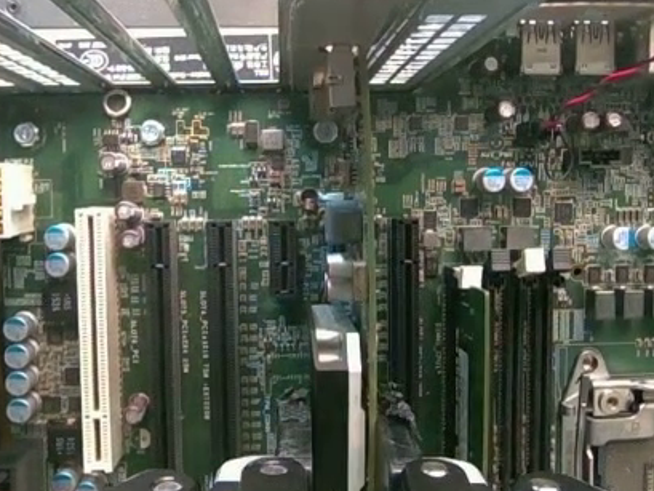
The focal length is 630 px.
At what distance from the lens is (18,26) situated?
0.129m

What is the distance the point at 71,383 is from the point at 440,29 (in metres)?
0.166

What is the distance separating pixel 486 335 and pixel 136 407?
116 millimetres

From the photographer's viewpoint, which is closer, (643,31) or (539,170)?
(643,31)

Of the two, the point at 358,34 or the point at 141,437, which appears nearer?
the point at 358,34

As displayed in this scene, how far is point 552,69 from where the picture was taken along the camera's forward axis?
201 mm

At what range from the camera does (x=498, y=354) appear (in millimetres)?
221

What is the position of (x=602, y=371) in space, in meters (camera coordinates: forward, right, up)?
(0.226, 0.097, -0.045)

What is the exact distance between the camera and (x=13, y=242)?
0.208 m

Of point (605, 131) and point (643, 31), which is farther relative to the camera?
point (605, 131)

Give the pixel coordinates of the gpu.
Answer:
[339,394]

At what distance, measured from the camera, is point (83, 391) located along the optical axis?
20.2 cm

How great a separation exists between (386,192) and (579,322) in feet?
0.272

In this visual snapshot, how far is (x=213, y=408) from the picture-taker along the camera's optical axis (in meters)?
0.216

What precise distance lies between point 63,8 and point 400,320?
14.5cm

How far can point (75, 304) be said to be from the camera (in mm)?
209

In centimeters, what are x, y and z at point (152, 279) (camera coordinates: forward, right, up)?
(20.9, -5.8, -1.1)

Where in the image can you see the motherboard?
(218, 315)

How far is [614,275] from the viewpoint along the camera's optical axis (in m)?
0.224
